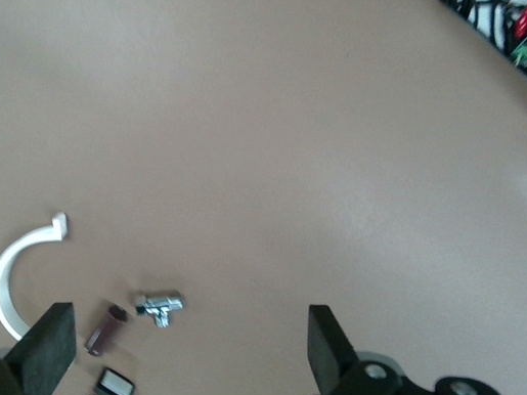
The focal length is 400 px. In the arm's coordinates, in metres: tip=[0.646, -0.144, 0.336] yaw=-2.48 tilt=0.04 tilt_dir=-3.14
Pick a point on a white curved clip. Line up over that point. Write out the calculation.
White curved clip: at (54, 232)
Where the gripper would land: (200, 196)
Gap right in the image ~ -0.179 m
Gap up in the image ~ -0.038 m
Image right, in the arm's axes = (cos(yaw), sin(yaw)) = (cos(-2.48), sin(-2.48)) = (-0.789, -0.614)
Image up, in the arm's axes = (-sin(yaw), cos(yaw)) = (0.614, -0.789)
Move = gap right * image right + gap up * image up = -0.179 * (-0.789, -0.614) + (-0.038) * (0.614, -0.789) = (0.118, 0.140) m
Goal = tip + move = (0.646, -0.144) + (0.118, 0.140) = (0.764, -0.004) m
Length of the move = sqrt(0.118**2 + 0.140**2) = 0.183 m
Already lined up (within 0.02 m)? 0.183 >= 0.02, so no
